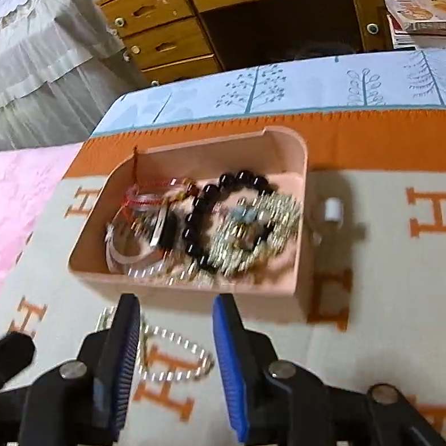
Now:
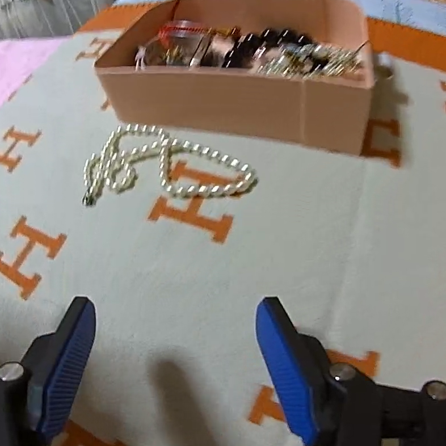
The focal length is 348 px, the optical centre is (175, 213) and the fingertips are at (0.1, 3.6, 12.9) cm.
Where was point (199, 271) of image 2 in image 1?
[172, 445]
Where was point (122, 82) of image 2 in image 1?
[94, 283]
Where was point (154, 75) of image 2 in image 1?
[116, 283]
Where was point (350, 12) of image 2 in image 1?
[294, 145]
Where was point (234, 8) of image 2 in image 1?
[189, 156]
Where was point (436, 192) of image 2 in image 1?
[382, 351]
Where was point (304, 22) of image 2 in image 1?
[257, 159]
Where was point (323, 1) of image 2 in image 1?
[270, 135]
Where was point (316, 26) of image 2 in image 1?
[269, 159]
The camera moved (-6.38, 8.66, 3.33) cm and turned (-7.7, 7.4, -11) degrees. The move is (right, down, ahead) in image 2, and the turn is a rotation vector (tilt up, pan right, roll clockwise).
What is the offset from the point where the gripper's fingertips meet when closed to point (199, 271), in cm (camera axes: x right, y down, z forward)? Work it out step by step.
Match in image 1: (172, 445)
Lens distortion: too large to triangulate
Depth by eye ~ 16.4 cm
Right of the camera = (x - centre x) * depth / focal length = (199 - 175) * 16.4 / 348 = 1.1 cm
Down from the camera = (y - centre y) * depth / focal length = (271 - 213) * 16.4 / 348 = 2.7 cm
Offset = (right, down, depth) - fingertips = (1.1, 2.7, 16.4) - (0.1, 3.6, 12.9) = (1.0, -0.9, 3.5) cm
Between the fingers? no
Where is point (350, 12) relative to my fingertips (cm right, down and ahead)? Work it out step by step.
Match in image 1: (294, 145)
Lens distortion: too large to triangulate
Depth by eye ~ 20.4 cm
Right of the camera ~ 13.1 cm
Down from the camera ~ -15.1 cm
Offset = (right, down, depth) - fingertips = (13.1, -15.1, 20.4) - (0.1, 3.6, 12.9) = (13.0, -18.7, 7.5) cm
Between the fingers? no
